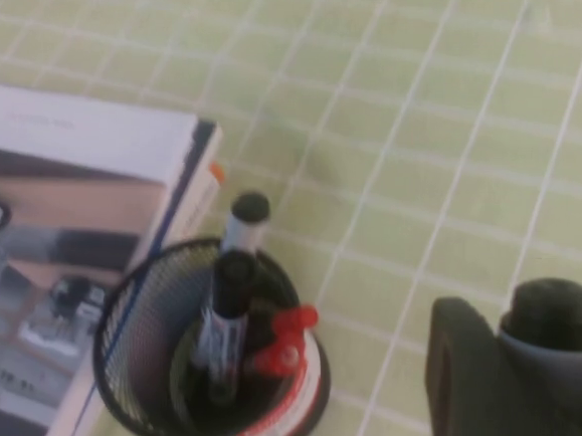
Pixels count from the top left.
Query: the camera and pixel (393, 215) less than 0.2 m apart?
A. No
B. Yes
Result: A. No
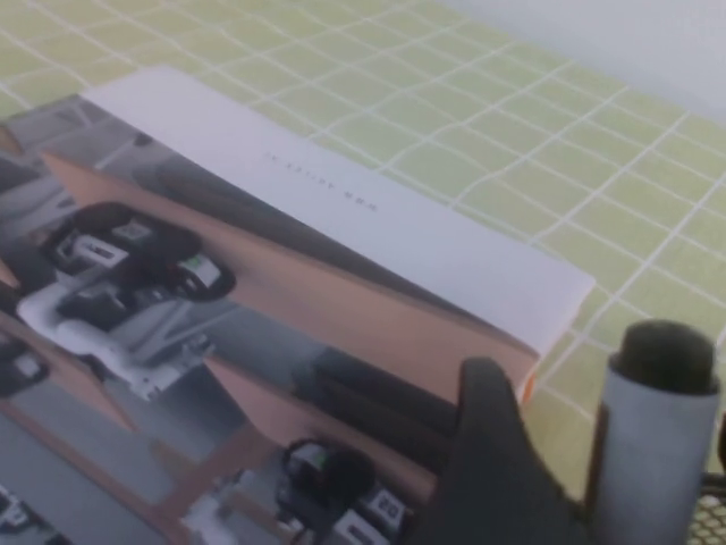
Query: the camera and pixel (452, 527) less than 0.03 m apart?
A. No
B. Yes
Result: A. No
